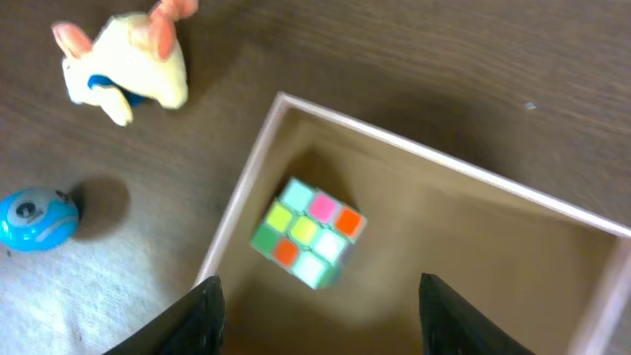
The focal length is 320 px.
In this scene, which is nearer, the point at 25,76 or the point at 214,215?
the point at 214,215

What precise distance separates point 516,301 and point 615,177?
117 mm

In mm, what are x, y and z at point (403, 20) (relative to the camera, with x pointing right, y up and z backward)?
(80, 136, -278)

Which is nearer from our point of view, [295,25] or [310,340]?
[310,340]

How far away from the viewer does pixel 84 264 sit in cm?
31.5

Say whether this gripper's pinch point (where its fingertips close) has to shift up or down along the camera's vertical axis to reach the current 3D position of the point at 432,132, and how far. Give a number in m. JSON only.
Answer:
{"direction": "up", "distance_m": 0.071}

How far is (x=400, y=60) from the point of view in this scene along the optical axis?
274mm

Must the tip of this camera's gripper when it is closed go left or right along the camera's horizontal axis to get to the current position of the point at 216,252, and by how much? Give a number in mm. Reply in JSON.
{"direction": "left", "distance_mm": 56}

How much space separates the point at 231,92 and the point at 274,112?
0.14 meters

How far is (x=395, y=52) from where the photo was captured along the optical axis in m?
0.28

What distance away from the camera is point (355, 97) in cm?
27.8

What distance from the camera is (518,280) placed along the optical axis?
240 mm

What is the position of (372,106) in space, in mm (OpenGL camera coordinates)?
(51, 60, -274)

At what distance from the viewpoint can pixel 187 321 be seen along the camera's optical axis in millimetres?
68

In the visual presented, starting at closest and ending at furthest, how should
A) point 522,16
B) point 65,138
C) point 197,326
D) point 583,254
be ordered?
point 197,326 < point 583,254 < point 522,16 < point 65,138

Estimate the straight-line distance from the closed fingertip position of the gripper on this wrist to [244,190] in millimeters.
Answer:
102

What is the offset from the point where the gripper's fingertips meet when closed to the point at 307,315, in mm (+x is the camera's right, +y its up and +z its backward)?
(-4, -81, -172)

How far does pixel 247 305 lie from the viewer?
0.28 m

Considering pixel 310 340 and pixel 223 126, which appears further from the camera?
pixel 223 126

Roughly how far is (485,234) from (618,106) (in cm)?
13.7

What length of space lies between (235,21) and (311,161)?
159 millimetres

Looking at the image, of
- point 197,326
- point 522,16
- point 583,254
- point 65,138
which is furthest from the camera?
point 65,138

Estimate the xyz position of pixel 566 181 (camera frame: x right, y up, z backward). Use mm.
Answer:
(192, -4, -240)

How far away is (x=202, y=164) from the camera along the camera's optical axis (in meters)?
0.30

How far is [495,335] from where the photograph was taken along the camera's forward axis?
0.06 metres

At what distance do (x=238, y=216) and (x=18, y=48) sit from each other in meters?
0.38

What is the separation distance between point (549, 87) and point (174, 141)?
32.8 centimetres
